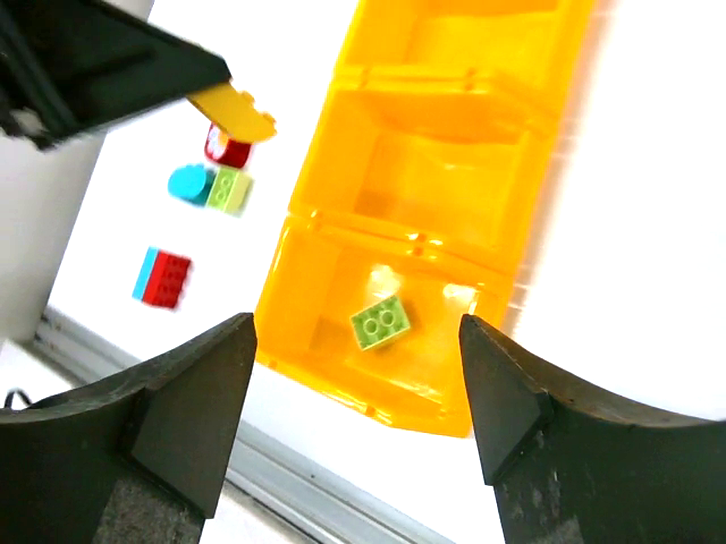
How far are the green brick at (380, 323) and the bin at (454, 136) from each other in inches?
6.8 inches
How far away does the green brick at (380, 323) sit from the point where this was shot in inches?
14.4 inches
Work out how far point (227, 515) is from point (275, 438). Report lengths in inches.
3.4 inches
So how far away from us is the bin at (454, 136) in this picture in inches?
15.0 inches
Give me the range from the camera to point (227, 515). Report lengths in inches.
16.3 inches
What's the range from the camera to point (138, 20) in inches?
8.0 inches
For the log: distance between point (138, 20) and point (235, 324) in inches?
6.4 inches
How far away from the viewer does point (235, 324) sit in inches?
5.2 inches
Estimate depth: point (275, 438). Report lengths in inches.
16.4 inches
